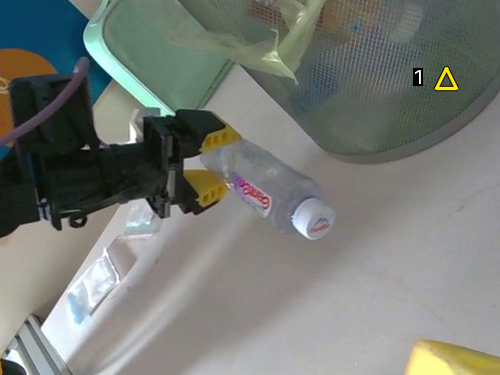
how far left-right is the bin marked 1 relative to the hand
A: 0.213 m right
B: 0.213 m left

A: 0.213 m right

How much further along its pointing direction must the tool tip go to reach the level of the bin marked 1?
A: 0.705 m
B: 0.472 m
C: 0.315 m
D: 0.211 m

C: 0.315 m

